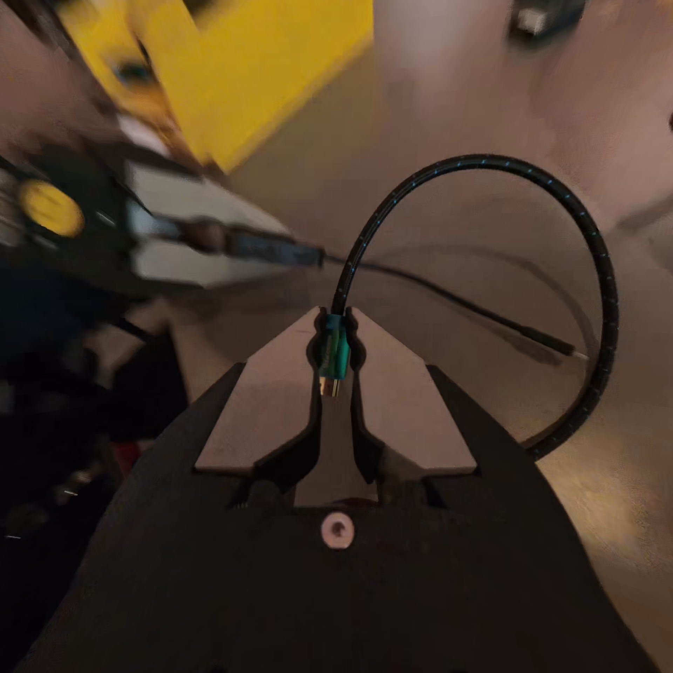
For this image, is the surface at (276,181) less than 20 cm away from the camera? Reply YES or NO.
NO

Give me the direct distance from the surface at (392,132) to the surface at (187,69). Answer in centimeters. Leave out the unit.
19.3

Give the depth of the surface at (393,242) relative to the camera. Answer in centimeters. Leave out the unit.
24.3

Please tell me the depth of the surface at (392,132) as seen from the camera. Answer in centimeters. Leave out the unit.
29.2

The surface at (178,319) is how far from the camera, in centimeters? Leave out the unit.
26.4

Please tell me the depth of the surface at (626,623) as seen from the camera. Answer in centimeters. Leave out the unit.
13.2

